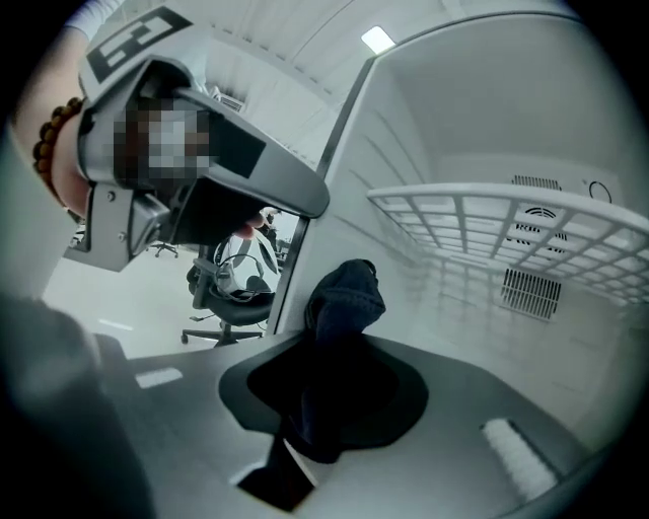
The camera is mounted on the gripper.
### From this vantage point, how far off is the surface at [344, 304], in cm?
approx. 9.5 centimeters

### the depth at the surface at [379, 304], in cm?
approx. 9.6 centimeters

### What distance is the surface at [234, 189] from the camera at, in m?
approx. 0.061 meters

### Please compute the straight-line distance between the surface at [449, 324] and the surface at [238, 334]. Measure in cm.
approx. 130.0 centimeters

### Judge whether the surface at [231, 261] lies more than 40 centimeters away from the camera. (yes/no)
yes

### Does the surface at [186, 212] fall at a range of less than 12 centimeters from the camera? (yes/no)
yes

